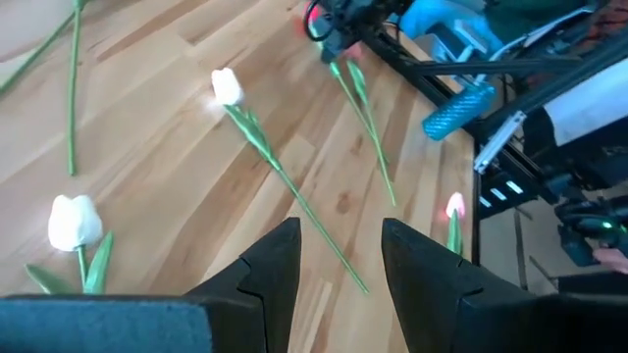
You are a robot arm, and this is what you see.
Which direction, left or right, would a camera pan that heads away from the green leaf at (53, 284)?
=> right
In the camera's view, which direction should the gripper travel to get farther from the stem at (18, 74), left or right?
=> right
